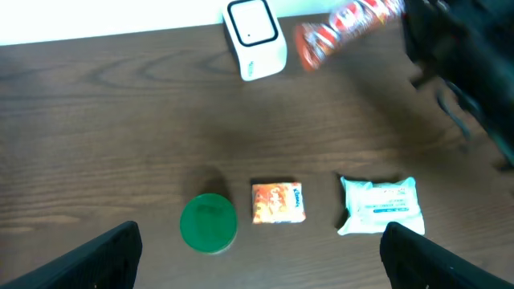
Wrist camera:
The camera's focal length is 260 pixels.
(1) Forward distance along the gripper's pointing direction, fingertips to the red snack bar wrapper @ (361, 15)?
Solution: 22.9 cm.
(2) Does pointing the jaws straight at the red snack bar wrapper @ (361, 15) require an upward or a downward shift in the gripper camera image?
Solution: Up.
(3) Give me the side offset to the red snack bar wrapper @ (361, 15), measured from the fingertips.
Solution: 10.6 cm right.
